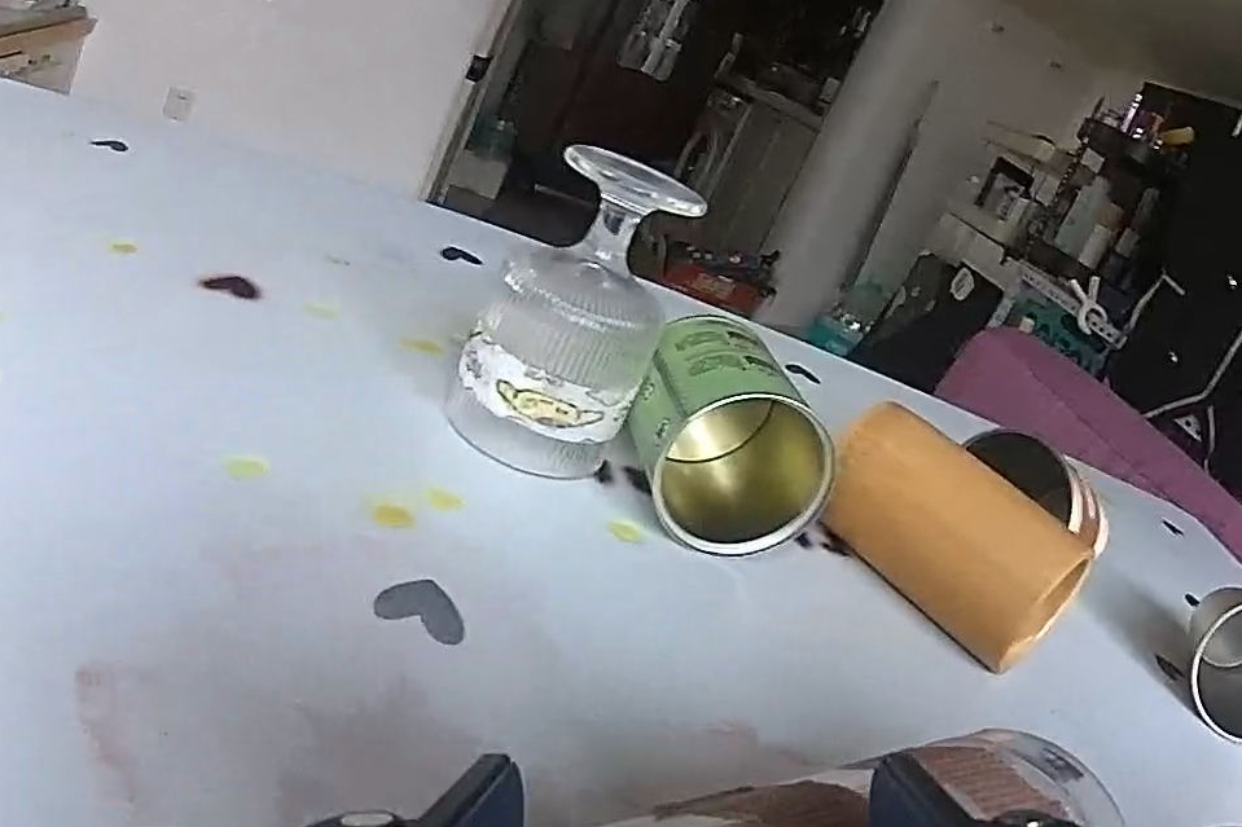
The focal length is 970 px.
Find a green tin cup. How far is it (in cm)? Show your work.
Pixel: (736, 452)
Endpoints: (690, 318), (768, 547)
Size in pixels = sqrt((768 - 690)^2 + (547 - 318)^2) = 242 px
Actual size ≈ 10.3 cm
Depth = focal length * actual size / size in pixels = 970 * 10.3 / 242 = 41.3 cm
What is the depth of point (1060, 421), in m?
1.185
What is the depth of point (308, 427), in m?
0.337
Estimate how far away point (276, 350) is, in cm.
37.5
